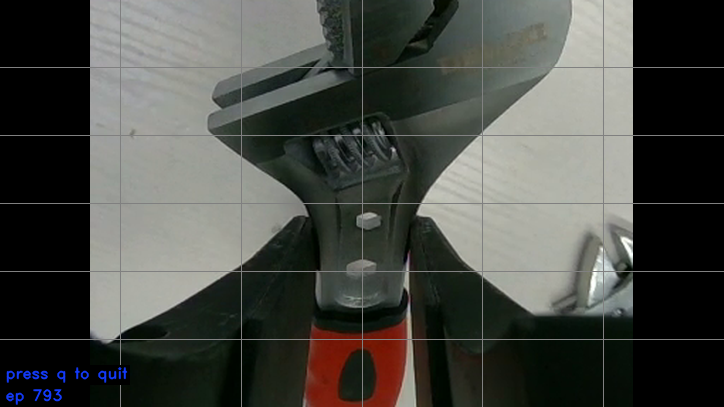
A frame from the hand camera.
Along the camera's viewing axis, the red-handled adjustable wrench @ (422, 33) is 9.5 cm out.
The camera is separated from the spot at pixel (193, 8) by 17.3 cm.
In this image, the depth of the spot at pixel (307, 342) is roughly 12.4 cm.
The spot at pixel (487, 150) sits 20.7 cm from the camera.
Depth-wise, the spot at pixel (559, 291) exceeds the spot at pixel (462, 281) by 14.4 cm.
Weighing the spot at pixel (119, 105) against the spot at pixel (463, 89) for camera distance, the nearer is the spot at pixel (463, 89).
